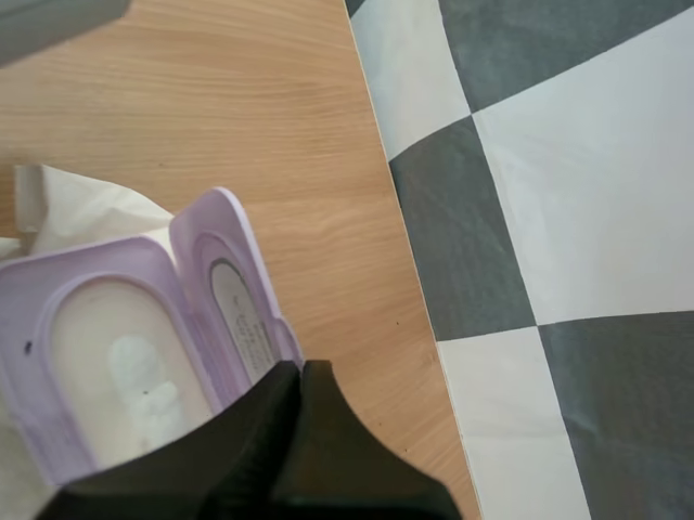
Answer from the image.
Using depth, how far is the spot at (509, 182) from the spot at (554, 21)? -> 3.9 inches
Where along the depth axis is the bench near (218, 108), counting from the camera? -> 10.3 inches
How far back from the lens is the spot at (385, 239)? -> 12.8 inches
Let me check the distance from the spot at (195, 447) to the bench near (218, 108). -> 9.5 inches
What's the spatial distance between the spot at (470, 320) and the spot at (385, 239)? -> 3.5 inches
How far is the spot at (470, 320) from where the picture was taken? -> 12.5 inches
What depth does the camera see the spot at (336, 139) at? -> 12.4 inches
